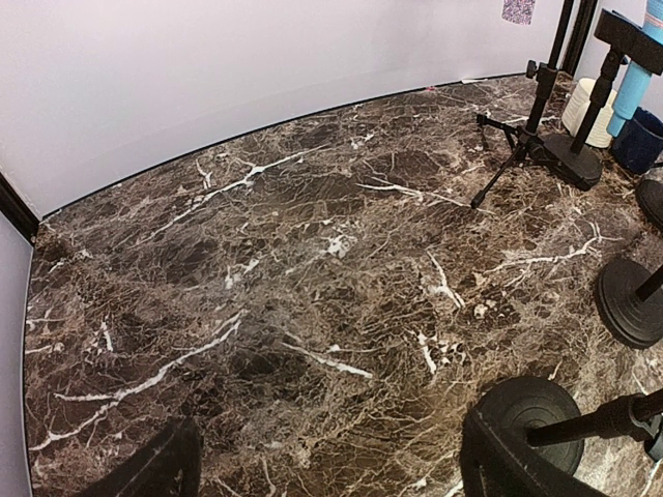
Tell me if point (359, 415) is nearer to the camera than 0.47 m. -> yes
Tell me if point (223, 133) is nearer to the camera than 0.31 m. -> no
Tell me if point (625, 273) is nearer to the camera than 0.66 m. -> yes
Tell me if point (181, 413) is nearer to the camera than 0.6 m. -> yes
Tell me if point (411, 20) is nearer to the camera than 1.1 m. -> yes
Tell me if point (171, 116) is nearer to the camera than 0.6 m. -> yes
